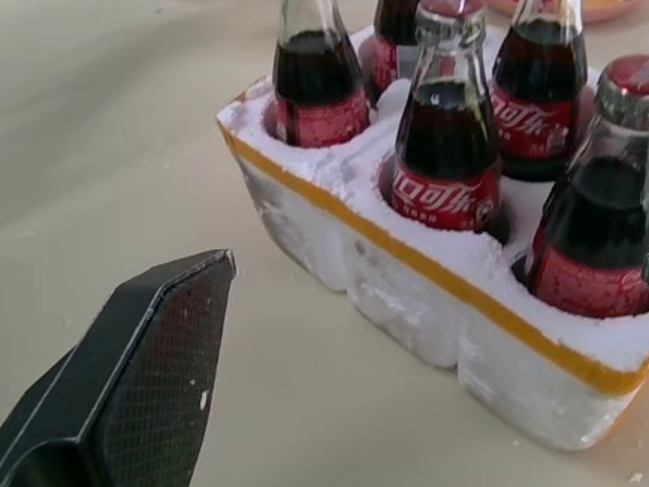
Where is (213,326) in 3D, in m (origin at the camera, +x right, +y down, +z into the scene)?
(-0.017, 0.013, 0.092)

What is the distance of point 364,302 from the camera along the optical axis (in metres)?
0.334

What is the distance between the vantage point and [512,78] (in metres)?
0.281

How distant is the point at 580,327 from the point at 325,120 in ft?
0.534

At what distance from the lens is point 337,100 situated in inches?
11.90

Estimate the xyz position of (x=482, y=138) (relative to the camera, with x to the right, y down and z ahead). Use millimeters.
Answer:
(67, -44, 244)

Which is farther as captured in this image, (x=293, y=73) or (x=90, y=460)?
(x=293, y=73)

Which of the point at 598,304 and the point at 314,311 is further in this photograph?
the point at 314,311

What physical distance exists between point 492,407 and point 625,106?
17.0cm

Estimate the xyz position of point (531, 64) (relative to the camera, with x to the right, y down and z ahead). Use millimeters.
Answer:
(99, -85, 274)

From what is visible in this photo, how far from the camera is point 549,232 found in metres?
0.219

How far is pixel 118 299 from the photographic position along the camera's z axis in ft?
0.259

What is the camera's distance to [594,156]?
194 millimetres

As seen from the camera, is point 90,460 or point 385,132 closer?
point 90,460

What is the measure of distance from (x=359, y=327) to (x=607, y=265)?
0.569 feet

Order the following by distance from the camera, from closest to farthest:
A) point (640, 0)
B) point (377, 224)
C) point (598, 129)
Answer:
1. point (598, 129)
2. point (377, 224)
3. point (640, 0)

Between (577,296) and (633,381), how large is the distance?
35 mm

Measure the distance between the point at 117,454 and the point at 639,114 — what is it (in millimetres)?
176

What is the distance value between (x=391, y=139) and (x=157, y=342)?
0.806 ft

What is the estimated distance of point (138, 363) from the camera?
0.222ft

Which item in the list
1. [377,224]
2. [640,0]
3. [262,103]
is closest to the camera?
[377,224]

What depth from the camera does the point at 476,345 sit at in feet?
0.865

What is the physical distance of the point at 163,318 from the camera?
2.91 inches
